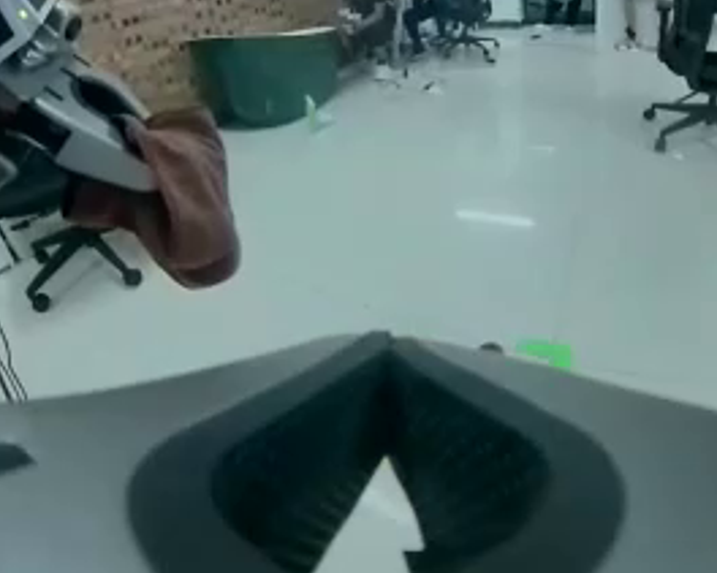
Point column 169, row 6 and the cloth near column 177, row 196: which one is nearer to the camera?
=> the cloth near column 177, row 196
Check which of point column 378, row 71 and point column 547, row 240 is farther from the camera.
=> point column 378, row 71
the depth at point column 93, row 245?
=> 1.51 meters
